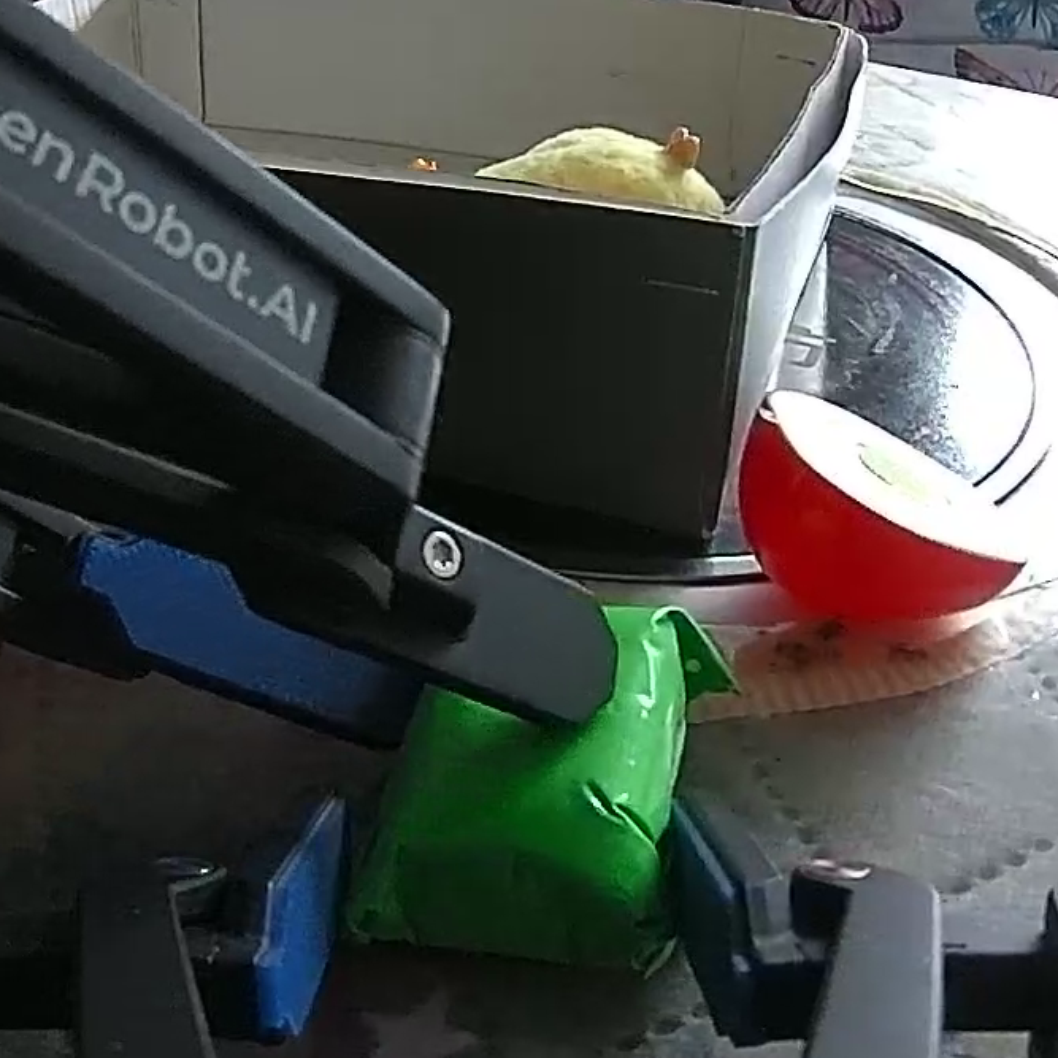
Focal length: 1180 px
### Swiping on a touchscreen showing this image from the red half-apple toy straight over to the green packet @ x=519, y=838, would the swipe go right or left? Format: JSON
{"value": "left"}

### After a 180-degree roll of the camera about its lens axis, is the red half-apple toy pictured to the left or right of the yellow plush chick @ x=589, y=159? Format: JSON
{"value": "left"}

### If the green packet @ x=519, y=838 were moved to exactly where the yellow plush chick is, would it look smaller in the photo? Format: JSON
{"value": "yes"}

### If a photographer sorted just the red half-apple toy and the green packet @ x=519, y=838 into near and far layers, would the green packet @ x=519, y=838 go in the background or the foreground? Format: JSON
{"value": "the foreground"}

